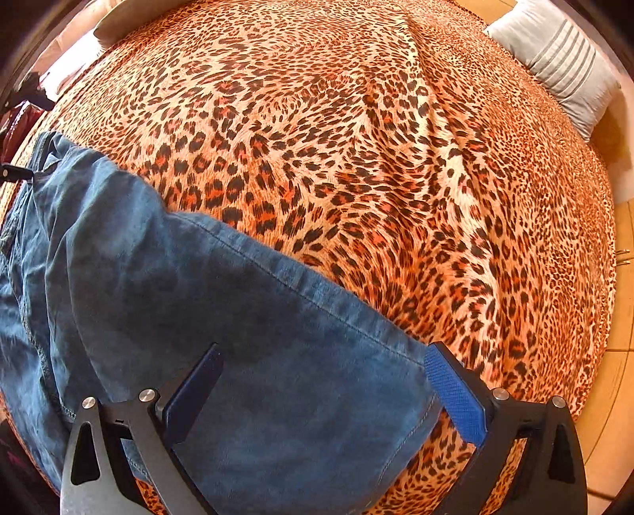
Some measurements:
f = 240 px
Let me check the distance from the point at 324,293 to the point at 259,359. Report lengths in millimeters. Just the number.

73

Could you estimate how far the point at 259,259 is from the camera? Report lengths in millimeters. Just the number.

181

Find the depth of the point at 324,293. Report lengths in millimeters. Just the number.

185

How far from the camera would you say the point at 379,459 is? Report lengths in millimeters. Just the number.

164

Camera distance of the point at 296,376? Report lengths in millimeters. Just the number.

176

Measure how far the point at 140,195 and the point at 330,391 are from each other. Report lengths in millimeters. Just the number.

244

